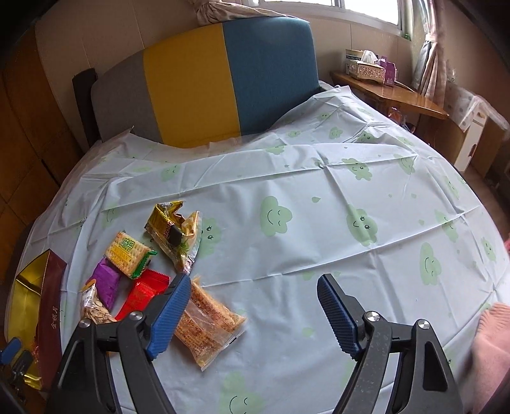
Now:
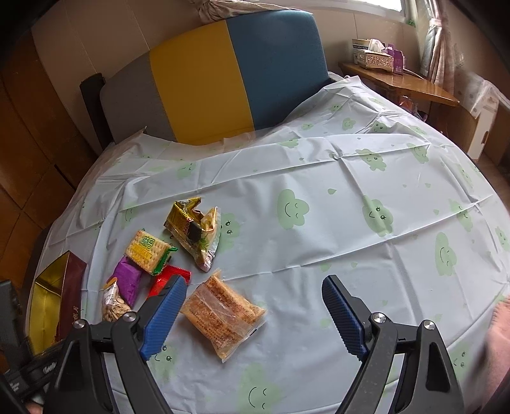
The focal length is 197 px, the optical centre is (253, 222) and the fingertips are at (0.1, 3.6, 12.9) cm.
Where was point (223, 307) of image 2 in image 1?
[202, 314]
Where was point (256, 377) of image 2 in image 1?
[236, 386]
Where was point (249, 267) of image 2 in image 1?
[229, 274]
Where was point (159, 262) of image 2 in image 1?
[138, 265]
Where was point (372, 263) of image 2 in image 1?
[355, 272]
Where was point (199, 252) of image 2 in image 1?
[178, 257]
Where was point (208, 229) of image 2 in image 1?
[189, 234]
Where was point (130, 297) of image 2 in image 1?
[109, 300]
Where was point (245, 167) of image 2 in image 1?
[229, 172]
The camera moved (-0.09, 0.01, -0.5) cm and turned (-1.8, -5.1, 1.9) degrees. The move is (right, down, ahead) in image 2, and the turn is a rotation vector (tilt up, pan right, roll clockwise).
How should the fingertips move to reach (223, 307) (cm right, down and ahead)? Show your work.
In image 1: (202, 314)
Lens distortion: too large to triangulate
Depth ≈ 19.1 cm
Right of the camera ≈ -3.1 cm
Down from the camera ≈ 8.9 cm
From the fingertips = (right, down, depth) - fingertips = (-3.1, 8.9, 19.1) - (0.1, 3.6, 12.9) = (-3.2, 5.3, 6.2) cm
Between the fingers? no
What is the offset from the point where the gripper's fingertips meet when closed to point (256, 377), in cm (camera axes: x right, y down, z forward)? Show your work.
In image 1: (236, 386)
Lens distortion: too large to triangulate
Depth ≈ 15.6 cm
Right of the camera ≈ 0.3 cm
Down from the camera ≈ 16.1 cm
From the fingertips = (right, down, depth) - fingertips = (0.3, 16.1, 15.6) - (0.1, 3.6, 12.9) = (0.2, 12.5, 2.7) cm
Between the fingers? no
